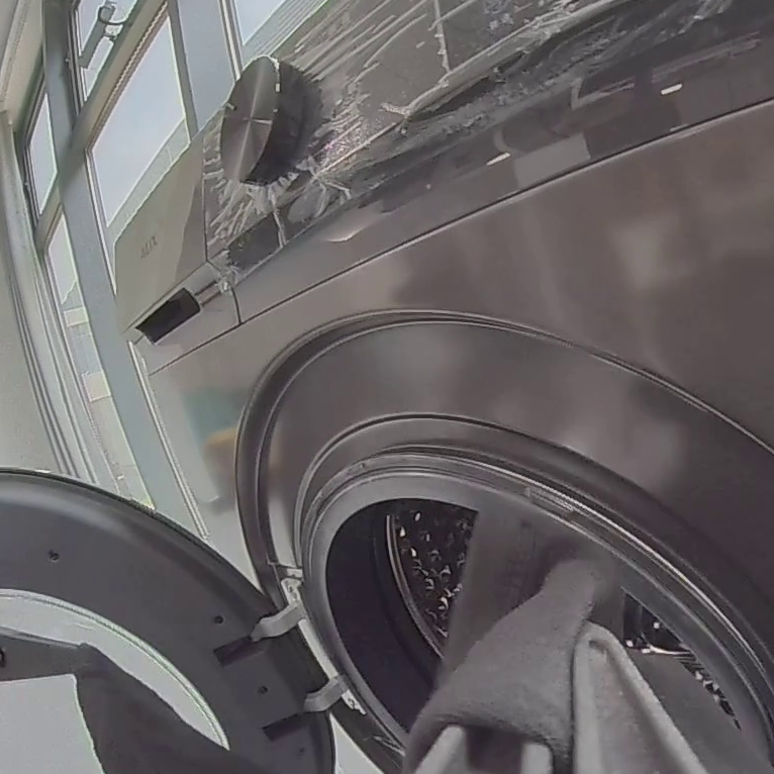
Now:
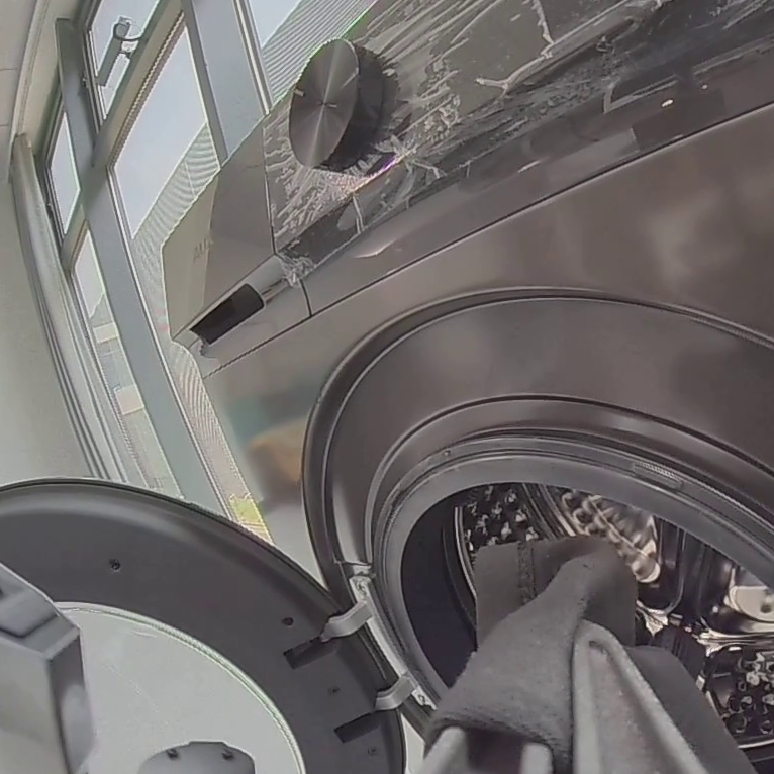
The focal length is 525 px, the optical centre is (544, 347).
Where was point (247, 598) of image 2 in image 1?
[180, 595]
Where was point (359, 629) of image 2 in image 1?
[290, 630]
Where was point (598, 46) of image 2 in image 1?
[492, 77]
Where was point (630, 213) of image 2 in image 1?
[521, 245]
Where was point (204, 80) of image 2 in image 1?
[183, 69]
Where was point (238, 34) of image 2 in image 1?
[220, 25]
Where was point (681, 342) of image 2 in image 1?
[571, 374]
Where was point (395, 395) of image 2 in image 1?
[317, 407]
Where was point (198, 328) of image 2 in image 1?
[143, 327]
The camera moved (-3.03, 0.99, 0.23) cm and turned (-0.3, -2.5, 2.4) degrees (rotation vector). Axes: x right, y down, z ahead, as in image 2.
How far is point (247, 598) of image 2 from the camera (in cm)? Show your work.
Same point in image 1: (180, 595)
Lens distortion: too large to triangulate
Estimated depth: about 31.7 cm
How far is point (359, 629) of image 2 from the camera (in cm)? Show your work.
Same point in image 1: (290, 630)
Lens distortion: too large to triangulate
Estimated depth: about 36.8 cm
